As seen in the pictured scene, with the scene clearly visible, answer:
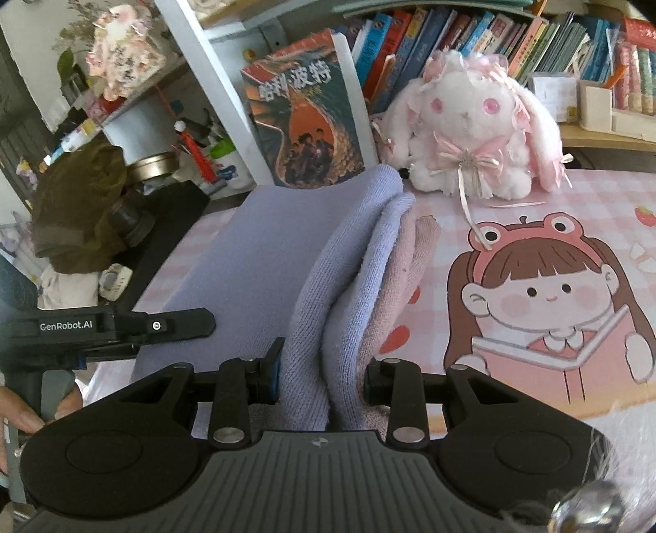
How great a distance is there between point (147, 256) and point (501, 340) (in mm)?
544

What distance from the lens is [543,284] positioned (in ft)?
0.730

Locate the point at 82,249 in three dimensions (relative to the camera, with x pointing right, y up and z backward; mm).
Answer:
(-450, 47, -463)

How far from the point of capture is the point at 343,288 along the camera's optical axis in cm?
12.3

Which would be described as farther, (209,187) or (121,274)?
(209,187)

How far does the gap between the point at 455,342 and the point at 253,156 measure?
406 mm

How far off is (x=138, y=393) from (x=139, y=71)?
0.547m

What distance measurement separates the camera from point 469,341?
221 millimetres

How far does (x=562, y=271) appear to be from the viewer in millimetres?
220

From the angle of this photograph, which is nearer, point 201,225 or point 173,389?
point 173,389

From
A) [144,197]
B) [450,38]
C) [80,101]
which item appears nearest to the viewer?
[450,38]

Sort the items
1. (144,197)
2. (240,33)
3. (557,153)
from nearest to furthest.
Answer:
(557,153) → (240,33) → (144,197)

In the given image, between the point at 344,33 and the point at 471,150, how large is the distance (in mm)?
265

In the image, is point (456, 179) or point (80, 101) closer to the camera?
point (456, 179)

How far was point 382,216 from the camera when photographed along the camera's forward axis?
0.137m

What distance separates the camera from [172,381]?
77 mm

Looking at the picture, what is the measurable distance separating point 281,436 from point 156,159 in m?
0.696

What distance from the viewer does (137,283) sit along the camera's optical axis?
471 mm

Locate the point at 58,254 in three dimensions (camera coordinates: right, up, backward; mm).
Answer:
(-521, 38, -453)

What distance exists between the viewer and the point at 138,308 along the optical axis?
449 mm

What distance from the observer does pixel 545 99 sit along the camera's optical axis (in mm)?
297

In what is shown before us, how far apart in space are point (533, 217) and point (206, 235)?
511mm

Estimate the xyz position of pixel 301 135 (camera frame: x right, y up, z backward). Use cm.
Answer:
(-2.0, 18.8, -39.1)
